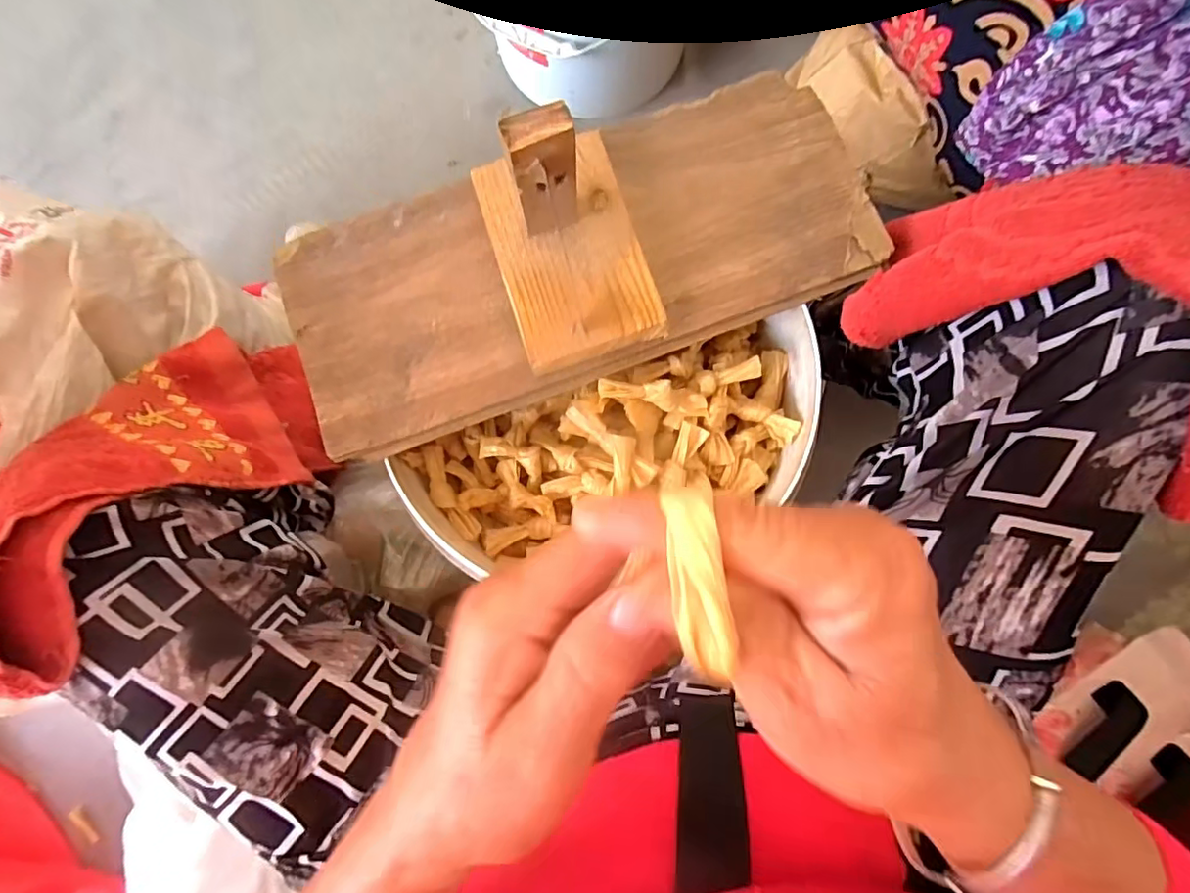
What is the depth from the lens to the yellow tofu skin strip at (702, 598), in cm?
14.5
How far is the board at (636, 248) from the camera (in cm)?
33.8
